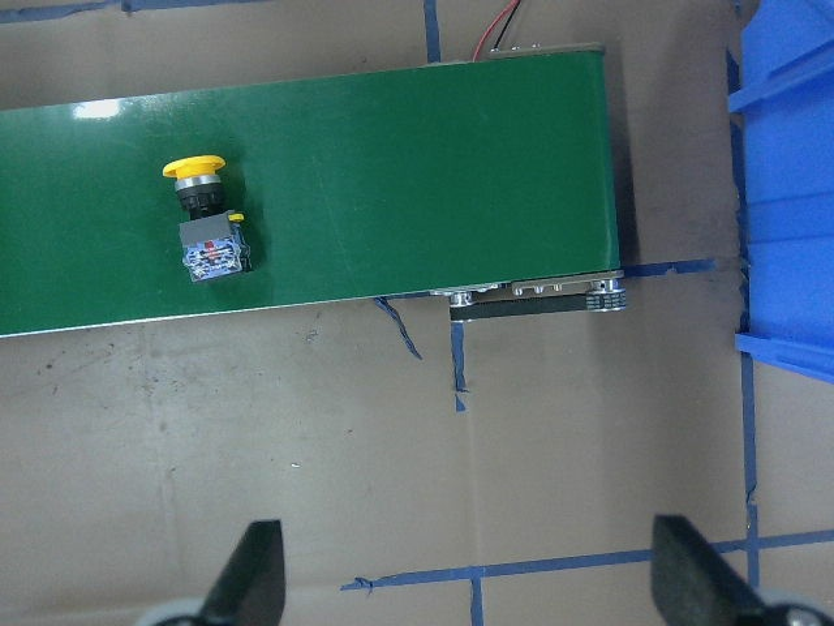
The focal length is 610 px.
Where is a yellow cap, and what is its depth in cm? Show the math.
Location: (196, 166)
Opposite edges: (162, 172), (224, 161)
Size in pixels = √((224 − 162)² + (172 − 161)²) = 63 px
True size ≈ 4.0 cm
Depth = focal length × true size ÷ size in pixels = 610 × 4.0 ÷ 63 = 38.7 cm
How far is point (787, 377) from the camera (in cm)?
50.3
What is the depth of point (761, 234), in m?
0.468
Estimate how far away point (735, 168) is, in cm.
48.6
